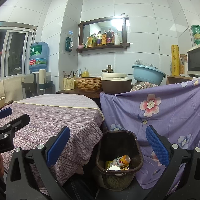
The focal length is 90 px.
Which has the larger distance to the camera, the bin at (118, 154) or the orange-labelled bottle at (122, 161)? bin
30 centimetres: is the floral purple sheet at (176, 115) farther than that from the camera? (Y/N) Y
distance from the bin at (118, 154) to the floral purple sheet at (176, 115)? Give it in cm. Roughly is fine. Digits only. 47
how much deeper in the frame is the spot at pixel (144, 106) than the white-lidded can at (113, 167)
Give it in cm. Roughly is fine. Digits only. 24
